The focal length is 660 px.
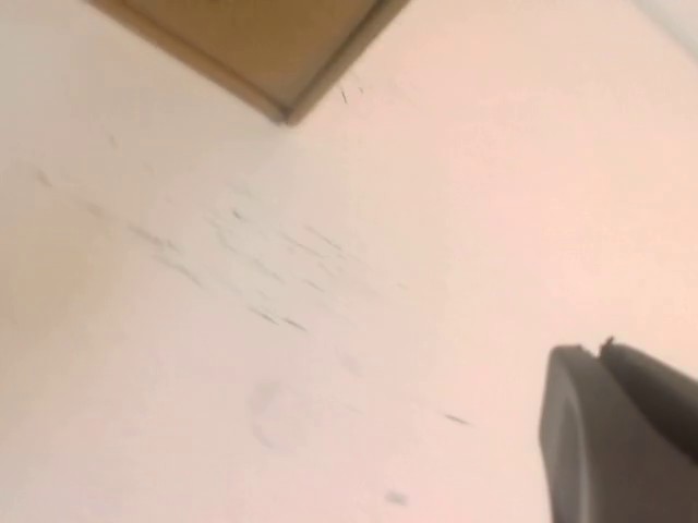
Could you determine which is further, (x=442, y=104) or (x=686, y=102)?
(x=686, y=102)

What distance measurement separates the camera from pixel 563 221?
371mm

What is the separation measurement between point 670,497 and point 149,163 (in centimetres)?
21.5

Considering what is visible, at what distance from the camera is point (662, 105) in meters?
0.492

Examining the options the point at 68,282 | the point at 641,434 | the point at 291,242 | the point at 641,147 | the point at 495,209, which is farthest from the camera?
the point at 641,147

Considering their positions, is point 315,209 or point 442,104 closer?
point 315,209

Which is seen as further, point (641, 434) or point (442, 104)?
point (442, 104)

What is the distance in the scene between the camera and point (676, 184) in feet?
1.495

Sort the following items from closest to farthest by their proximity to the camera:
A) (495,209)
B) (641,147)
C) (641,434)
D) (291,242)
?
(641,434) → (291,242) → (495,209) → (641,147)

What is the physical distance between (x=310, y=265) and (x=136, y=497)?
109 millimetres

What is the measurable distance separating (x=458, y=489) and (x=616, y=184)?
0.244 meters

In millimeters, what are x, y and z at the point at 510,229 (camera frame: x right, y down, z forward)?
(89, -21, 344)

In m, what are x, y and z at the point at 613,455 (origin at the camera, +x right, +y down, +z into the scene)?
(0.032, 0.022, 0.079)

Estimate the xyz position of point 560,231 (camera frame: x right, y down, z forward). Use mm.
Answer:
(121, -21, 365)

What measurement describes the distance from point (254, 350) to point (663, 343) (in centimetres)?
24.9

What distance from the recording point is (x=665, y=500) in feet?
0.224

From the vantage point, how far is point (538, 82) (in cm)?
41.5

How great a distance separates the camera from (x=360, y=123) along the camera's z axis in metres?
0.315

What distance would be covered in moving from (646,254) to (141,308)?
0.309 meters

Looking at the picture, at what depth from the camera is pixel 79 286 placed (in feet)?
0.703

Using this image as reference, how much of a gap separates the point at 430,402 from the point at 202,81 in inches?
6.40

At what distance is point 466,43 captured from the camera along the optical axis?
0.389 metres

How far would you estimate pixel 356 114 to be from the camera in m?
0.316
